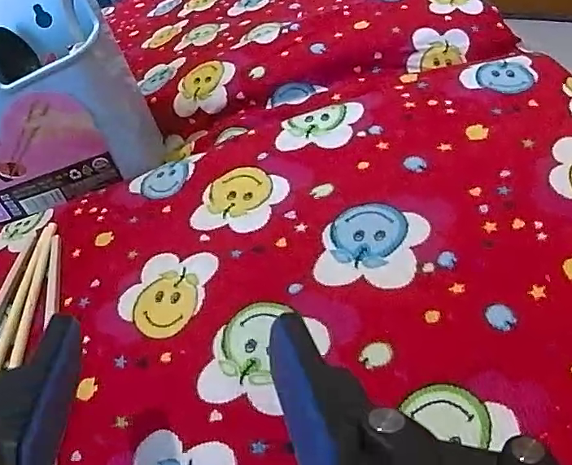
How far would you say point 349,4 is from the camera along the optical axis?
295mm

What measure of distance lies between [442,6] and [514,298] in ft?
0.647

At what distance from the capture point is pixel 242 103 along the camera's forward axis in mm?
276

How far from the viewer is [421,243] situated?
159 millimetres

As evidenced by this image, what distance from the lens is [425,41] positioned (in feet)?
0.842

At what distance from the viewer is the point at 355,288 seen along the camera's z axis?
155 mm

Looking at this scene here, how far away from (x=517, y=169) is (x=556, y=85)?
57 millimetres

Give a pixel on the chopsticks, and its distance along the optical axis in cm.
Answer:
(18,318), 18.8 cm

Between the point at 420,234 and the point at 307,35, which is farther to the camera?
the point at 307,35

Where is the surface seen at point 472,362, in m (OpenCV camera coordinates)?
(0.052, 0.035, 0.126)

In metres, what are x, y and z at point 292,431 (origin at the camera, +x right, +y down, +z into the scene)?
(0.003, 0.042, 0.100)

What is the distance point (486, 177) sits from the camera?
0.170 metres

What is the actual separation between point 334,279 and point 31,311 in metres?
0.126

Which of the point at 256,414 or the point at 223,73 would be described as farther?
the point at 223,73

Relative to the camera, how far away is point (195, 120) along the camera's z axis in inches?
11.15

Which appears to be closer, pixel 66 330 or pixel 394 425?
pixel 394 425

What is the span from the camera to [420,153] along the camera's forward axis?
0.613 feet

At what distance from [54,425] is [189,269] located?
10.0 centimetres
